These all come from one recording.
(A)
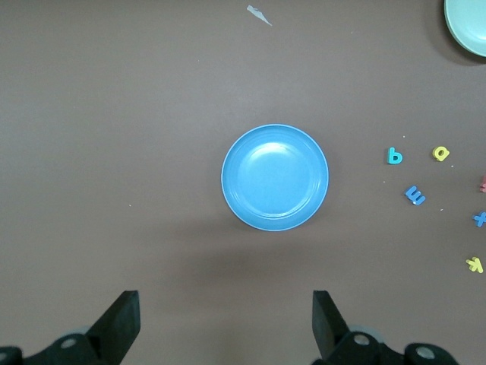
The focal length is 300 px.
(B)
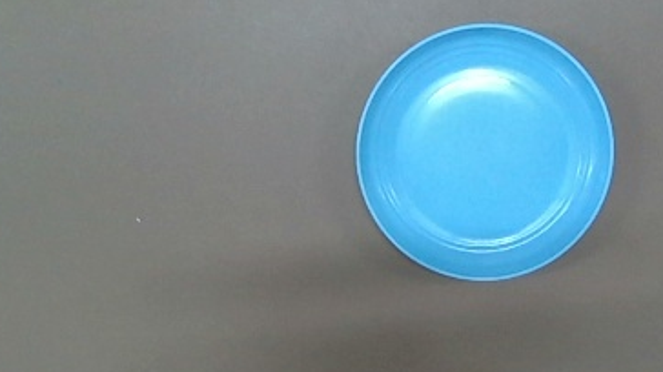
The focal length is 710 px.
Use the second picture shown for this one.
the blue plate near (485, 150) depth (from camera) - 21.9 inches
